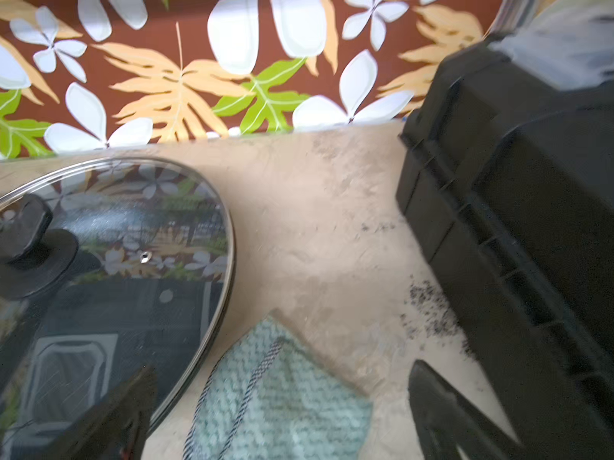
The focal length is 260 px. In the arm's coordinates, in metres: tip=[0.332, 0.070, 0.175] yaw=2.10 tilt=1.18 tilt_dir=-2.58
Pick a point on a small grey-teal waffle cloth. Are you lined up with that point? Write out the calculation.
Small grey-teal waffle cloth: at (291, 401)
Spot straight below the gripper: (297, 427)
Error right in the image ≈ -0.004 m
Error up in the image ≈ 0.016 m
Image right, in the arm's axes = (cos(yaw), sin(yaw)) = (cos(2.10), sin(2.10)) = (-0.505, 0.863)
Image up, in the arm's axes = (-sin(yaw), cos(yaw)) = (-0.863, -0.505)
Move = error right × image right + error up × image up = -0.004 × (-0.505, 0.863) + 0.016 × (-0.863, -0.505) = (-0.012, -0.012) m
New position = tip + move = (0.332, 0.070) + (-0.012, -0.012) = (0.320, 0.058) m
Distance to move = √((-0.012)² + (-0.012)²) = 0.017 m
Lined up (within 0.02 m)? 0.017 < 0.02, so yes
